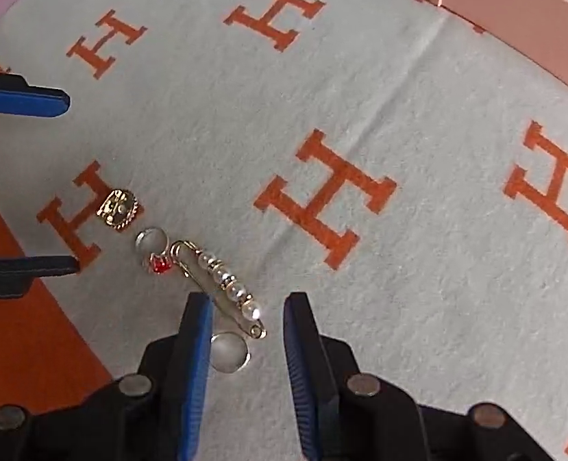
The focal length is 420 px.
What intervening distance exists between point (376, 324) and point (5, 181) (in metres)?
0.213

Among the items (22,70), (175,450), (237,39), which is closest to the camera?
(175,450)

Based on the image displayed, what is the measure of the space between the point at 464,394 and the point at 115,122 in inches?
8.24

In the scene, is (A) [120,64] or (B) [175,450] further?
(A) [120,64]

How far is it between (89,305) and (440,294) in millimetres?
151

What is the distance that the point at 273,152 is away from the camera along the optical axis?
18.6 cm

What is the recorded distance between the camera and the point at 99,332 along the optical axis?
0.169m

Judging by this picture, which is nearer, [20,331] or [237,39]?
[20,331]

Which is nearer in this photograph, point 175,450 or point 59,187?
point 175,450

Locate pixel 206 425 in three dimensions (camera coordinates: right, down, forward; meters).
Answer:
(-0.029, 0.078, 0.152)

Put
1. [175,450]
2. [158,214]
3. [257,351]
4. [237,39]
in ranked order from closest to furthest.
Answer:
[175,450] < [257,351] < [158,214] < [237,39]

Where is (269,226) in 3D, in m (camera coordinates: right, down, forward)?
(-0.006, -0.002, 0.175)

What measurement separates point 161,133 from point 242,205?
0.060 m

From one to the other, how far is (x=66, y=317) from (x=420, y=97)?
0.196m

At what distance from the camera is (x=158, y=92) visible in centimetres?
20.7

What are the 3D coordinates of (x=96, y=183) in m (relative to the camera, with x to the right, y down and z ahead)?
(-0.094, -0.022, 0.195)

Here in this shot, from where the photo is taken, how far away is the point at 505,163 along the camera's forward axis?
16.9 centimetres

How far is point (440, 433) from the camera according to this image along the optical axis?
7.3 cm

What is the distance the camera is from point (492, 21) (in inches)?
7.22

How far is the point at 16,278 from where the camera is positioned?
5.49 inches

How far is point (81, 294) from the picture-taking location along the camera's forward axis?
0.579 ft

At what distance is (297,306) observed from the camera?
11.3 centimetres

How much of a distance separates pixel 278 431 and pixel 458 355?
0.244 feet
